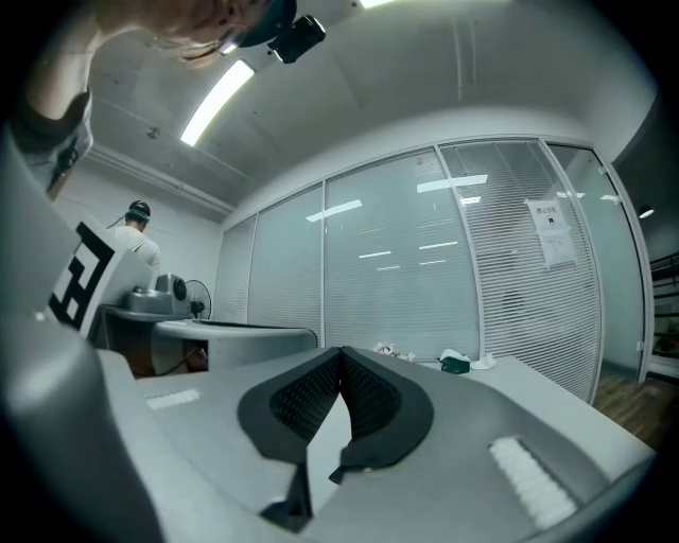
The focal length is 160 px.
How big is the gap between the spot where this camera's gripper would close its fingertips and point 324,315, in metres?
1.17

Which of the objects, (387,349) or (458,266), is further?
(458,266)

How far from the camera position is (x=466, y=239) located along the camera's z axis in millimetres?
863

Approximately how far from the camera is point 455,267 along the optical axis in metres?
0.87

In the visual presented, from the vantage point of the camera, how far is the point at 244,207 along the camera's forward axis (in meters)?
2.22

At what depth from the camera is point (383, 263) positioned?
3.578 feet

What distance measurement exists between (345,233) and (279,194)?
1158mm

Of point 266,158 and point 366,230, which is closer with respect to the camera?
point 366,230

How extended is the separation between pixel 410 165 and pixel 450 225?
61.5 cm

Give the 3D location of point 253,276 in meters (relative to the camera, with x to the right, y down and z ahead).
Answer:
(-1.054, 0.076, 1.754)

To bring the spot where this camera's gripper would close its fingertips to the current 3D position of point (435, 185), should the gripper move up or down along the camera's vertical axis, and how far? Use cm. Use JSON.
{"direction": "up", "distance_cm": 68.1}

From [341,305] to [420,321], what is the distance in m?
0.56

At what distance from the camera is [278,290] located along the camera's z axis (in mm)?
1507

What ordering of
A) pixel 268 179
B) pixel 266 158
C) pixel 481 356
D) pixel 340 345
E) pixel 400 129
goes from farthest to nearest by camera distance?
pixel 266 158, pixel 268 179, pixel 400 129, pixel 340 345, pixel 481 356

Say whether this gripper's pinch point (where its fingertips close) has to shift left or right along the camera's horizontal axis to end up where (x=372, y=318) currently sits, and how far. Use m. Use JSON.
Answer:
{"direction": "right", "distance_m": 0.215}

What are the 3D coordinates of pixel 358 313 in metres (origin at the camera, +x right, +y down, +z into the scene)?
(0.112, 0.308, 1.106)

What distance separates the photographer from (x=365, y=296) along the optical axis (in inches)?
43.51

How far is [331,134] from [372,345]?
2.31 m

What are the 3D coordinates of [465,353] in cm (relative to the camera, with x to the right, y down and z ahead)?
(72.7, 49.6, 74.6)

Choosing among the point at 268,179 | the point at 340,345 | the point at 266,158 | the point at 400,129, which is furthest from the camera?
the point at 266,158

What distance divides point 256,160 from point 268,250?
6.043ft

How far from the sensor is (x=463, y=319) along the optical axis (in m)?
0.80

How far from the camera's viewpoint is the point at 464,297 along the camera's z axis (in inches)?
32.17

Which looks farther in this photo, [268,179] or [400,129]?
[268,179]

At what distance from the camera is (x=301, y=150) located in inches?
72.29

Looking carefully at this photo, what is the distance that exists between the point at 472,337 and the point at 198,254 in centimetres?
350.7

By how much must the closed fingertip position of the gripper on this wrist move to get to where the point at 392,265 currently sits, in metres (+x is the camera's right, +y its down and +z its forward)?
(0.346, -0.082, 0.955)
